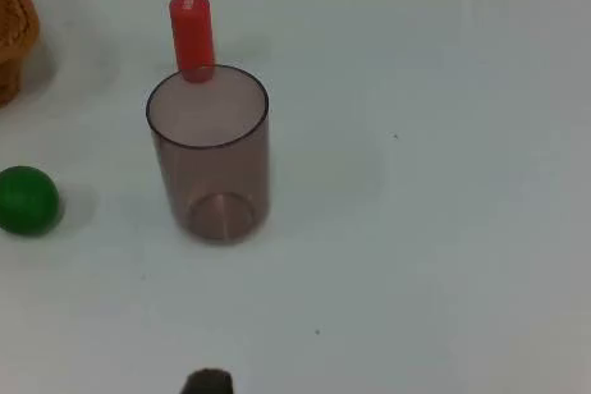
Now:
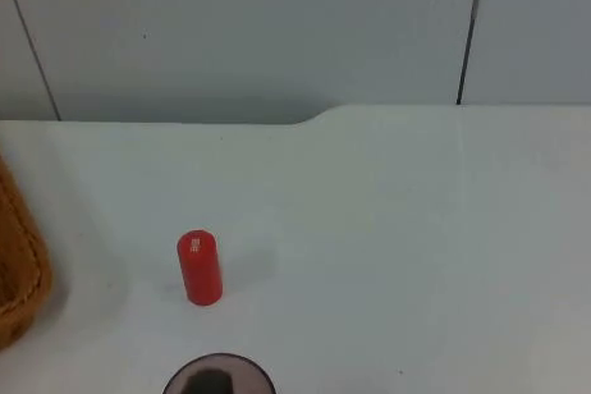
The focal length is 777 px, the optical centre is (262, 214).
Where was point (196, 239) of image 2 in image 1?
[189, 0]
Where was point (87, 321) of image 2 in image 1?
[75, 93]
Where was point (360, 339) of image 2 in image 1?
[355, 111]
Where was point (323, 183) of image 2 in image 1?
out of view
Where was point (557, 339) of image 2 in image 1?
[557, 111]
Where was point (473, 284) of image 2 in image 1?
[474, 66]
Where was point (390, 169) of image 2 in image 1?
out of view
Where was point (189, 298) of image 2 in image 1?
[181, 74]
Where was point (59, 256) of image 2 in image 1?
[48, 40]
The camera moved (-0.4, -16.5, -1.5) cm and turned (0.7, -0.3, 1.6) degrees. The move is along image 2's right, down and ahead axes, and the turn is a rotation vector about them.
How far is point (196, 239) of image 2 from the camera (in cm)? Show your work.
In image 1: (189, 0)
Lens distortion: small
Without the rotation = (189, 0) rotated by (-0.7, 0.3, -1.6) degrees = (188, 12)
Parallax in y = 12 - 239 = -227 px
Pixels from centre = 12 - 214 = -202 px
Depth = (focal length * move down - pixels from centre * move ahead) / parallax = (777 * (-16.5) - (-202) * (-1.5)) / (-227) = (-12820.5 - 303) / (-227) = -13123.5 / (-227) = 57.8 cm
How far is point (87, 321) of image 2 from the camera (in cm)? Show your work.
In image 1: (75, 93)
Lens distortion: small
Without the rotation = (75, 93) rotated by (-0.7, 0.3, -1.6) degrees = (76, 108)
Parallax in y = 108 - 321 = -213 px
Pixels from centre = 108 - 214 = -106 px
Depth = (focal length * move down - pixels from centre * move ahead) / parallax = (777 * (-16.5) - (-106) * (-1.5)) / (-213) = (-12820.5 - 159) / (-213) = -12979.5 / (-213) = 60.9 cm
